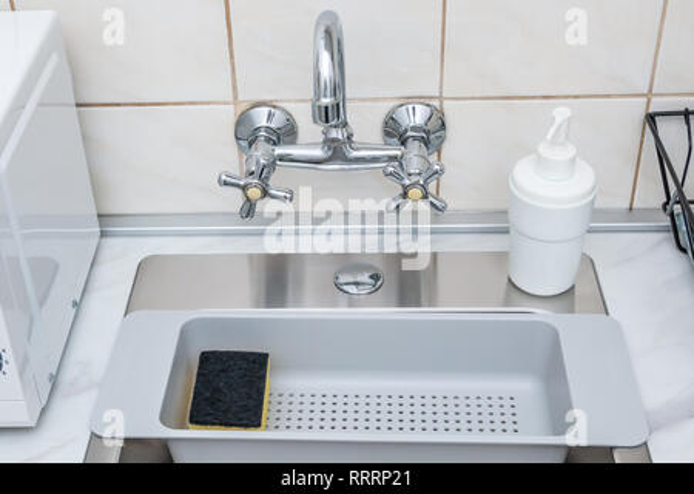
- How far are the metal backsplash strip at (312, 223) and the perforated draining tray at (384, 385) from each other (meters)? Use a full sentence.
- The direct distance between the metal backsplash strip at (312, 223) and the perforated draining tray at (384, 385) works out to 0.18 m.
- Where along the depth axis is the white soap dispenser bottle, counting from the camera (meters)? Use a full sentence.
- The camera sees the white soap dispenser bottle at a depth of 1.22 m.
- Pixel (338, 371) is how far from the white soap dispenser bottle at (549, 213) (meters)? Reply in plain English.
- Straight-line distance, the white soap dispenser bottle at (549, 213) to pixel (338, 371): 0.24 m.
- how far away is the metal backsplash strip from the camera in this shot
(Unit: meters) Use a full sentence.
- The camera sees the metal backsplash strip at a depth of 1.39 m.
